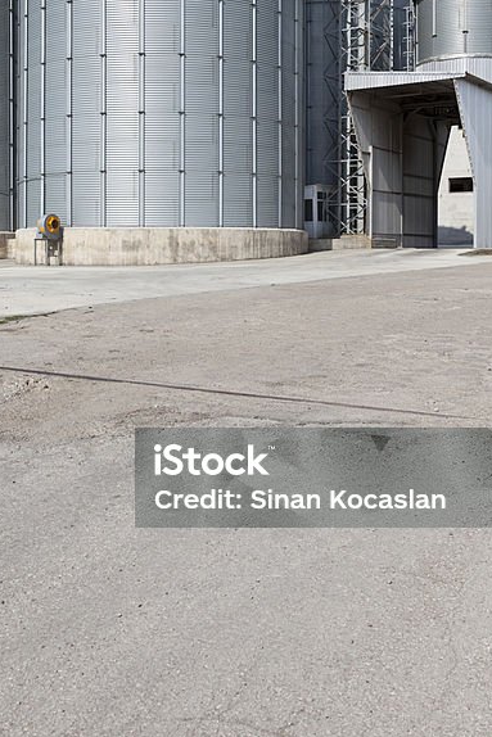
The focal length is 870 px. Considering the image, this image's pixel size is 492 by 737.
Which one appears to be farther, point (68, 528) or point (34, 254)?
point (34, 254)

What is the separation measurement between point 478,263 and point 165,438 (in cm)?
2498

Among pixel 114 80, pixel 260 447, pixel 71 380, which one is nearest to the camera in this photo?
pixel 260 447

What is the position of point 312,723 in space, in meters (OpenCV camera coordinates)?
(0.23, 1.23, 3.24)

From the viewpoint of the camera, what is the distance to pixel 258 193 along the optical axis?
38.9 m

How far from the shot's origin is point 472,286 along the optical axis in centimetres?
2011

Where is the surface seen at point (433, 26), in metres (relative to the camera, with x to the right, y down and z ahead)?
(11.28, -20.48, 50.30)

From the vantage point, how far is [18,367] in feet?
33.9

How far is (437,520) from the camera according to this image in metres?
5.22

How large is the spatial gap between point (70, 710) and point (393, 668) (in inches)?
49.1

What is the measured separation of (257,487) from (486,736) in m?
2.88

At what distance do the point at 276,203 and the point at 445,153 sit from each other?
59.3 ft

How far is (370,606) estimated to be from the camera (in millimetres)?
4133

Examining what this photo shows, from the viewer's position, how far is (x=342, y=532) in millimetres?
5057

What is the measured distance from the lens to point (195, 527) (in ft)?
17.0

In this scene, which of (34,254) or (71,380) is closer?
(71,380)

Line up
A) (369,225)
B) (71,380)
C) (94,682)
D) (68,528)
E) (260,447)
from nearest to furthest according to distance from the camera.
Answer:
(94,682) → (68,528) → (260,447) → (71,380) → (369,225)

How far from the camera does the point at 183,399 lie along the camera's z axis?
837 centimetres

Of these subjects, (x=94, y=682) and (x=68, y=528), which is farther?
(x=68, y=528)

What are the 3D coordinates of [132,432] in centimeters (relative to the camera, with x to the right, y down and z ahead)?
(-93, 51, 723)

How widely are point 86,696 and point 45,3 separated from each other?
39.5 meters

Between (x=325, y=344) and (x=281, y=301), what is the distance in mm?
5964

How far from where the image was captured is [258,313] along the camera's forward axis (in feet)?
51.1
